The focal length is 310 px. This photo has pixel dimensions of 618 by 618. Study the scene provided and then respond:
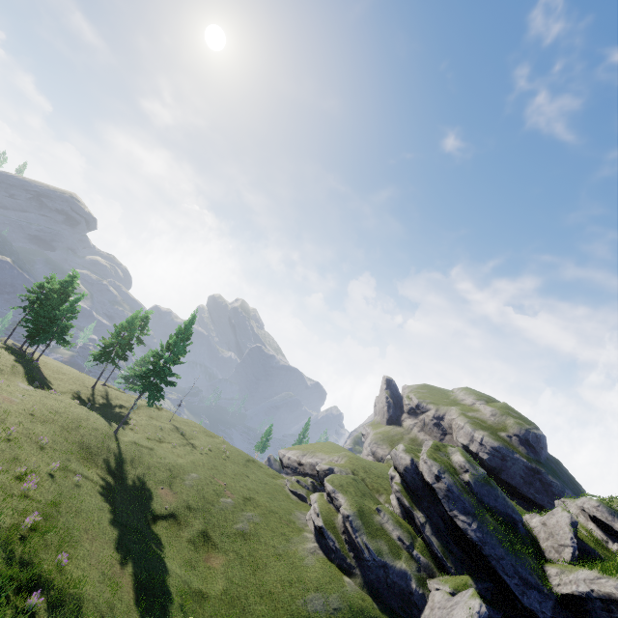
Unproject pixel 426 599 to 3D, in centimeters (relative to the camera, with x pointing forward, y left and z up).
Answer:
(2736, -1039, -2569)

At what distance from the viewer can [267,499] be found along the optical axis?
37375 mm

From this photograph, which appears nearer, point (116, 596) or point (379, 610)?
point (116, 596)

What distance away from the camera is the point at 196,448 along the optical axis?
42.9 metres

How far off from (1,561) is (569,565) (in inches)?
1576

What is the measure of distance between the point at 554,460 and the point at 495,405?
508 inches

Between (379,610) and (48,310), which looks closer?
(379,610)

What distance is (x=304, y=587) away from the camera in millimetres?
26438

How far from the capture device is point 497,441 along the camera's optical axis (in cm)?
5150

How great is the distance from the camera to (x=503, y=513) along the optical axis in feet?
101

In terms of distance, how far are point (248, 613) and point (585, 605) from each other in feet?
83.8

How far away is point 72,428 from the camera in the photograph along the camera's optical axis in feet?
94.1

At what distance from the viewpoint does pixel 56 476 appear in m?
21.8

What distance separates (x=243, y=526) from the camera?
3097cm

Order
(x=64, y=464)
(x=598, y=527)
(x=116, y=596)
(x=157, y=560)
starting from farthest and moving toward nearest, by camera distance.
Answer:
(x=598, y=527) > (x=64, y=464) > (x=157, y=560) > (x=116, y=596)

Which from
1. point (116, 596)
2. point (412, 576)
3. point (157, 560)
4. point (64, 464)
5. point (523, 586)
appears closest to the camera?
point (116, 596)

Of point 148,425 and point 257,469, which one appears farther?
point 257,469

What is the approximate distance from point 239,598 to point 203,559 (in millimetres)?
4160

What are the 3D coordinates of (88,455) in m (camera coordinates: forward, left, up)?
(27.36, 19.54, -12.95)

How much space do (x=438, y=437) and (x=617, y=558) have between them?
33976 mm

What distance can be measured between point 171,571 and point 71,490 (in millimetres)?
9073

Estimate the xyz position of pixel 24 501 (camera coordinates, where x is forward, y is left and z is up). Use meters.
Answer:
(18.08, 16.64, -11.27)

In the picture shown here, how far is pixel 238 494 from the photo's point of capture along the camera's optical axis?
35.6 m
